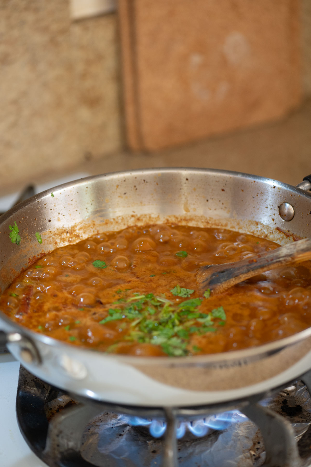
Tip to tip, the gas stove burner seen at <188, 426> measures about 9.6 centimeters.
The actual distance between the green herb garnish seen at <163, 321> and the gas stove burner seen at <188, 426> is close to 8.6 centimeters.
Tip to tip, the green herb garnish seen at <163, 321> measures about 9.4 centimeters.
